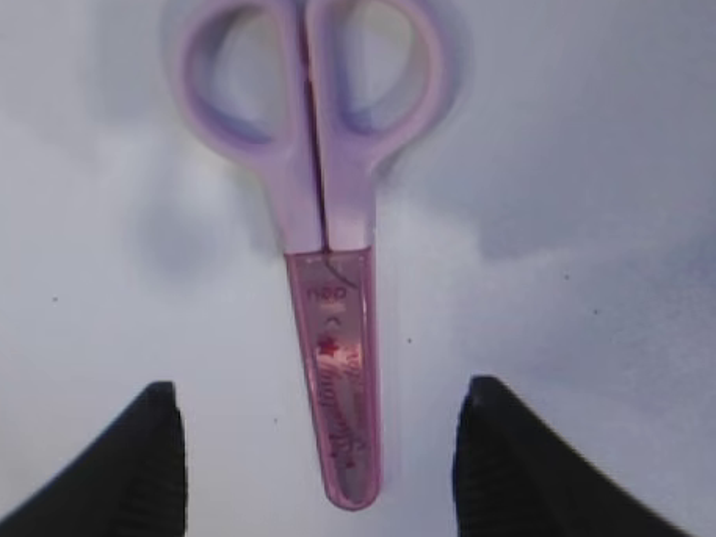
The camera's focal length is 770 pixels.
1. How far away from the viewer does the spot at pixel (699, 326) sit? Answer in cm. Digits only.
17.0
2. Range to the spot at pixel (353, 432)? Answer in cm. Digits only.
17.8
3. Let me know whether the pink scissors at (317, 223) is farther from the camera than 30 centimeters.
no
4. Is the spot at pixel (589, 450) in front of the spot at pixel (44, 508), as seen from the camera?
no
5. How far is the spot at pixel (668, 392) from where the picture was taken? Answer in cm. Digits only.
17.7
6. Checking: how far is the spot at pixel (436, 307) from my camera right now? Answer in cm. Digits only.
17.1
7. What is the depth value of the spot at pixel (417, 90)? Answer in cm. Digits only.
15.2
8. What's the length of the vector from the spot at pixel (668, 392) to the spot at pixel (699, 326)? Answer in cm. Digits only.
1.7
